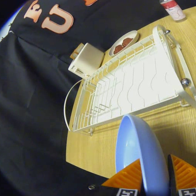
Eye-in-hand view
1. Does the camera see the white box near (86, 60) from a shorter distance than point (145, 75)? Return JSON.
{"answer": false}
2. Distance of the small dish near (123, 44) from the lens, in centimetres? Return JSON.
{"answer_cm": 56.3}
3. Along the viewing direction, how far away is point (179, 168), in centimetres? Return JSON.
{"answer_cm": 8.1}
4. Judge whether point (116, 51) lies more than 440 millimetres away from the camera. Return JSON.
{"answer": true}
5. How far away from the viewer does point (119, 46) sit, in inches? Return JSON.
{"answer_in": 23.2}
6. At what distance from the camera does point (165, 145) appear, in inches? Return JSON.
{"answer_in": 8.1}
